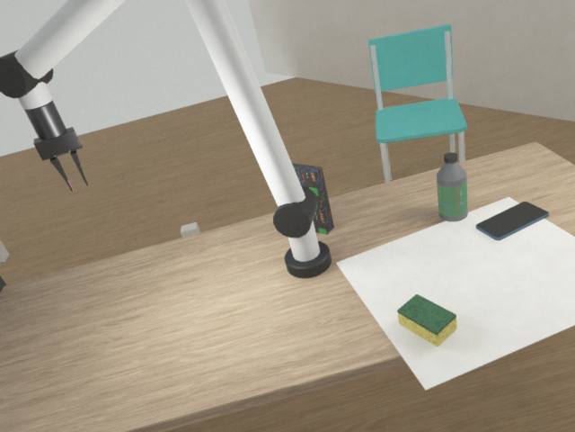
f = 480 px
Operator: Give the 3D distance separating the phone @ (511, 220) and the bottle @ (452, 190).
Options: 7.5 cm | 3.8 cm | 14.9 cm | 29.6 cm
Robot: 14.9 cm
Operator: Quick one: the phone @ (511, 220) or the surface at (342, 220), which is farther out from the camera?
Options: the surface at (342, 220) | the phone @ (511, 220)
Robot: the surface at (342, 220)
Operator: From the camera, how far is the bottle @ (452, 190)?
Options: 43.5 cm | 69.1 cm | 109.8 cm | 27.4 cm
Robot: 109.8 cm
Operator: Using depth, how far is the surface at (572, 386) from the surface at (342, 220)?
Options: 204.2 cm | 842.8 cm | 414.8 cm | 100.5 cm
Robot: 100.5 cm
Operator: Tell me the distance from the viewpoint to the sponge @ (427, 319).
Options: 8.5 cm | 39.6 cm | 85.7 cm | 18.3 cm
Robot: 85.7 cm
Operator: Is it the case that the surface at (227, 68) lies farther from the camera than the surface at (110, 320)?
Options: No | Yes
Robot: No
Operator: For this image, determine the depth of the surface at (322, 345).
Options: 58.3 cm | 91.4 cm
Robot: 91.4 cm
